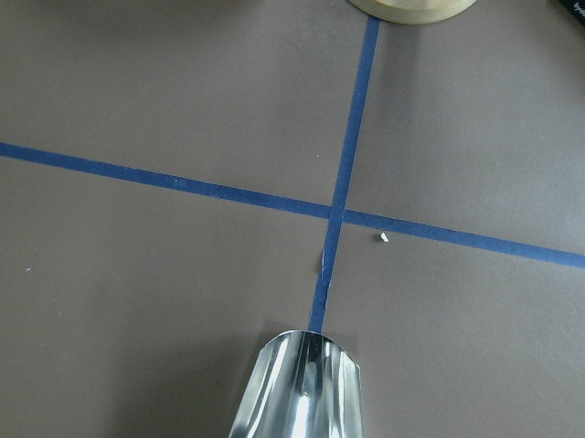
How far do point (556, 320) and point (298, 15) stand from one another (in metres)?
0.304

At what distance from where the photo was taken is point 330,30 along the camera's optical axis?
32.7 centimetres

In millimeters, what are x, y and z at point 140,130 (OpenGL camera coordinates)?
(-115, 66, -317)

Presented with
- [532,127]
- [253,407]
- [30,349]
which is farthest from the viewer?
[532,127]

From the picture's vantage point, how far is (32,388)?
0.989ft

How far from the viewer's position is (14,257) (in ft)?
1.010

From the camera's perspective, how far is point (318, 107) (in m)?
0.323

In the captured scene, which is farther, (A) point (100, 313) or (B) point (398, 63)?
(B) point (398, 63)

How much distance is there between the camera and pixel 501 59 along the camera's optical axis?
330 millimetres

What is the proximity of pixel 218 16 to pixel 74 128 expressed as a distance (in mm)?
138

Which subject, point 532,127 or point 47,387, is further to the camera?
point 532,127

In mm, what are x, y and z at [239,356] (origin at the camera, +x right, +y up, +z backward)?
(-39, -101, -307)

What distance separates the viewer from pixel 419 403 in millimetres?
309

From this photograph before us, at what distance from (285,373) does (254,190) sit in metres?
0.133

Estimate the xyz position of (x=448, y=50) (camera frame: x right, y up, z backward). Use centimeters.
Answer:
(12.1, 13.1, -32.9)

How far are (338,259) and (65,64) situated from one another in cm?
25.4

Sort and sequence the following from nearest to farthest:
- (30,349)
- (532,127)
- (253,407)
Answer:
(253,407) → (30,349) → (532,127)

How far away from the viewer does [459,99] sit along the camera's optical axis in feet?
1.071

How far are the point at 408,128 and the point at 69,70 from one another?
26.1cm

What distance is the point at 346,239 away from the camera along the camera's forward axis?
0.316 meters

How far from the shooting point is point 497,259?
31.8 cm

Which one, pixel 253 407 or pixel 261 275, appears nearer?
pixel 253 407

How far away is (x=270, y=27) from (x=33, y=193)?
21.7cm
